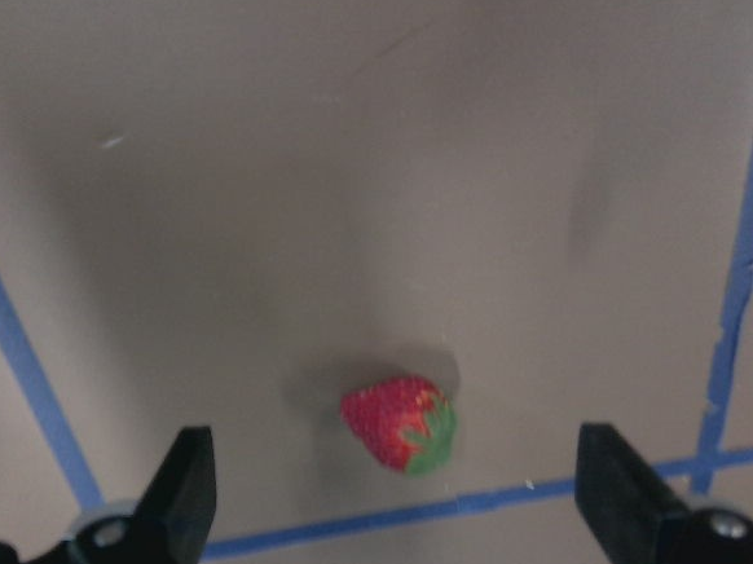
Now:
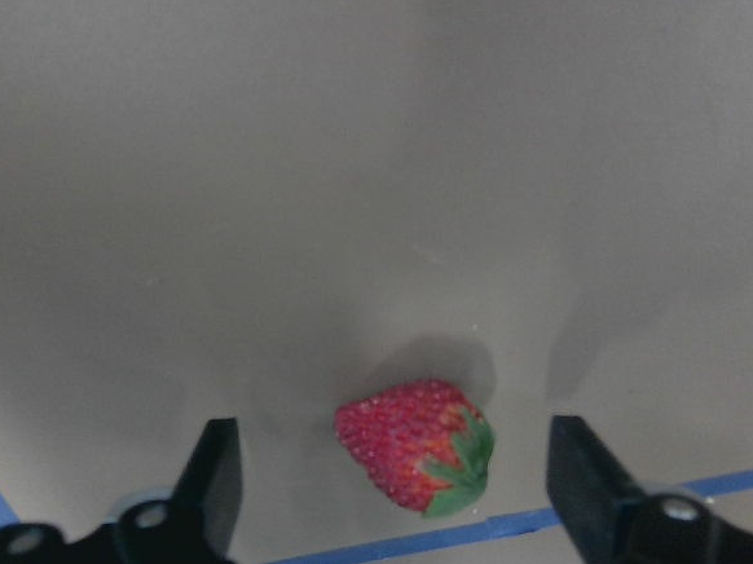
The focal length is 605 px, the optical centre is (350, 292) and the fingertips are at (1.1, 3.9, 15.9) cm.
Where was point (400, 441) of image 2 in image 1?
[388, 417]
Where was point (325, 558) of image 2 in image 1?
[330, 526]
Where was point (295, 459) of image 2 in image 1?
[310, 436]
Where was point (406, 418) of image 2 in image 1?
[392, 401]
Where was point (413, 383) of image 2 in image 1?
[397, 377]
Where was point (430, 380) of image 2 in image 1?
[409, 375]
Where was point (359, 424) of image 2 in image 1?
[358, 406]
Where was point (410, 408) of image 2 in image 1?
[395, 394]
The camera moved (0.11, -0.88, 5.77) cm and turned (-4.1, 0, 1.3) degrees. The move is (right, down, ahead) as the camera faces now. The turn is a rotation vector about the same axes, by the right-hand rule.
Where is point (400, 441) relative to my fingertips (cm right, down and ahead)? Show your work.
In image 1: (388, 417)
Lens distortion: small
Without the rotation = (388, 417) rotated by (4.1, 0, -1.3) degrees = (390, 372)
Shift in y = 372 - 441 = -69 px
Pixels from centre = 372 - 292 = 80 px
Depth = (focal length * move down - pixels from centre * move ahead) / shift = (605 * (-0.88) - 80 * 5.77) / (-69) = (-532.4 - 461.6) / (-69) = -994 / (-69) = 14.4 cm
Right of the camera = (x - centre x) * depth / focal length = (400 - 350) * 14.4 / 605 = 1.2 cm
Down from the camera = (y - centre y) * depth / focal length = (441 - 292) * 14.4 / 605 = 3.5 cm
Offset = (right, down, depth) - fingertips = (1.2, 3.5, 14.4) - (1.1, 3.9, 15.9) = (0.1, -0.4, -1.5) cm
Between the fingers? yes
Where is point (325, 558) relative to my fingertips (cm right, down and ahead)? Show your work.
In image 1: (330, 526)
Lens distortion: small
Without the rotation = (330, 526) rotated by (4.1, 0, -1.3) degrees = (335, 478)
Shift in y = 478 - 558 = -80 px
Pixels from centre = 478 - 292 = 186 px
Depth = (focal length * move down - pixels from centre * move ahead) / shift = (605 * (-0.88) - 186 * 5.77) / (-80) = (-532.4 - 1073.22) / (-80) = -1605.62 / (-80) = 20.1 cm
Right of the camera = (x - centre x) * depth / focal length = (325 - 350) * 20.1 / 605 = -0.8 cm
Down from the camera = (y - centre y) * depth / focal length = (558 - 292) * 20.1 / 605 = 8.8 cm
Offset = (right, down, depth) - fingertips = (-0.8, 8.8, 20.1) - (1.1, 3.9, 15.9) = (-1.9, 4.9, 4.2) cm
Between the fingers? no
